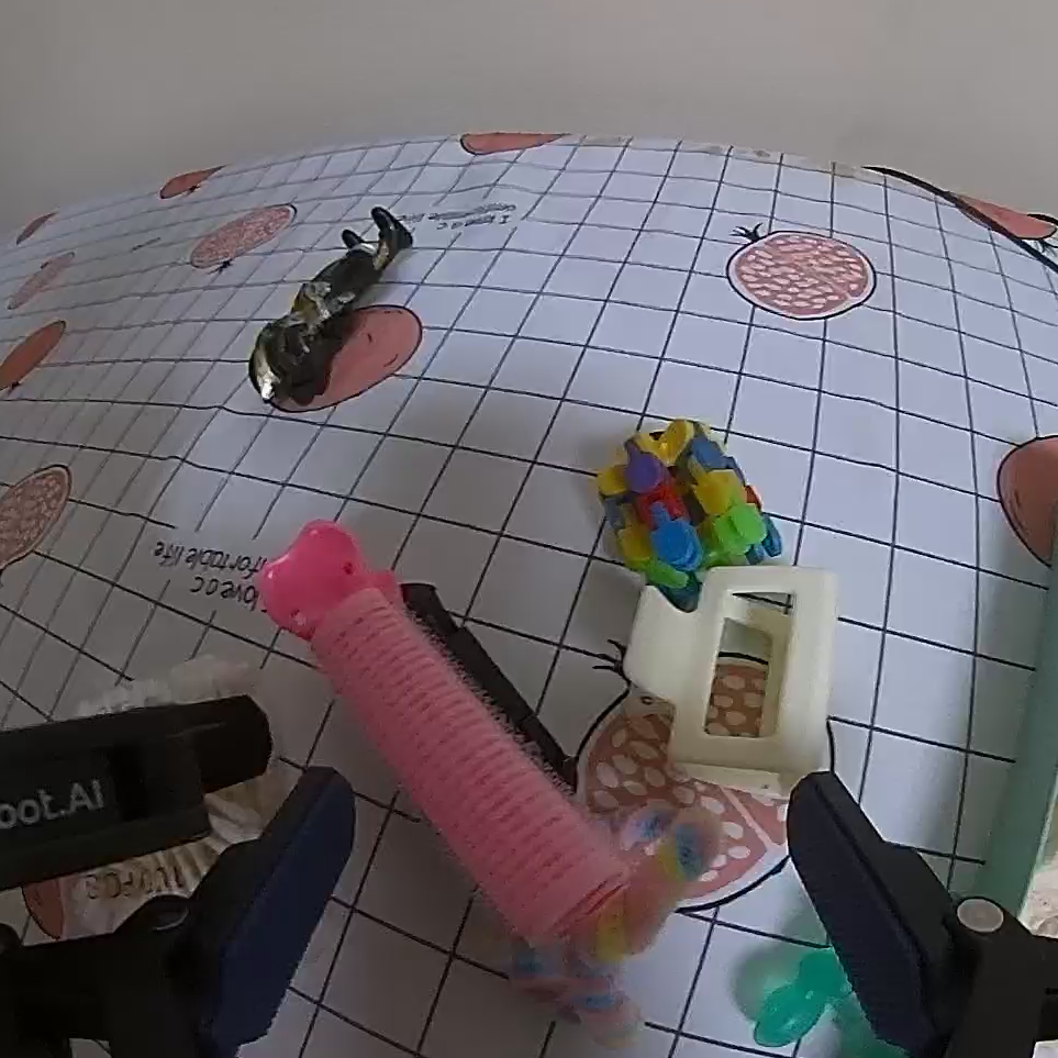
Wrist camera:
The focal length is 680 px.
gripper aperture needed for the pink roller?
roughly 2.2 centimetres
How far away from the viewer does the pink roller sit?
roughly 10.6 centimetres
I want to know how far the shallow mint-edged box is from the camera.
roughly 13.9 centimetres
